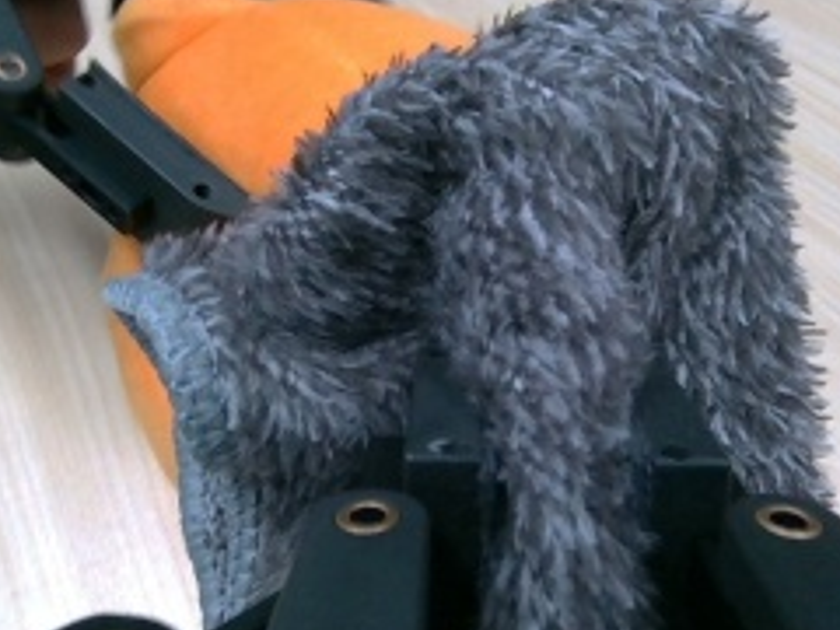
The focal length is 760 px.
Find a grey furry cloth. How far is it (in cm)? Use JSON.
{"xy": [526, 215], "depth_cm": 8.4}
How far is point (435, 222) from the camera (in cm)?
9.2
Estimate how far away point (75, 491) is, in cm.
20.2
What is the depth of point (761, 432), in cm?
9.8
